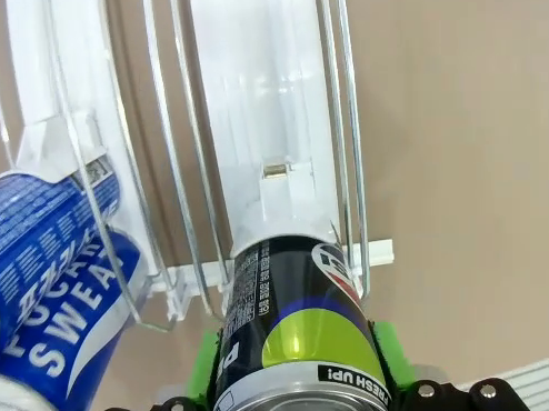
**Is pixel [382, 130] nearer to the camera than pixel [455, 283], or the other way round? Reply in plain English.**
Of pixel [455, 283] and pixel [382, 130], the camera is closer to pixel [382, 130].

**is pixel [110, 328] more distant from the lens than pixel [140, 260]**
no

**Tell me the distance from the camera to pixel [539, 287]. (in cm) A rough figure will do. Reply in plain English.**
The camera's distance to pixel [539, 287] comes out to 26 cm.

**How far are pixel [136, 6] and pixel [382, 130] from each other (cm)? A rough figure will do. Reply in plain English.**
From pixel [136, 6] to pixel [382, 130] it is 16 cm.

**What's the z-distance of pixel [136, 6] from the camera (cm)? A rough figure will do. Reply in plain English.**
The camera sees pixel [136, 6] at a depth of 20 cm.

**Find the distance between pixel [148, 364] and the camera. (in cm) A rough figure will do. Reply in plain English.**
Pixel [148, 364] has a depth from the camera of 28 cm.

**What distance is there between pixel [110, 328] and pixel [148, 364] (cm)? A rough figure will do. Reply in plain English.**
distance from pixel [110, 328] to pixel [148, 364] is roughly 13 cm

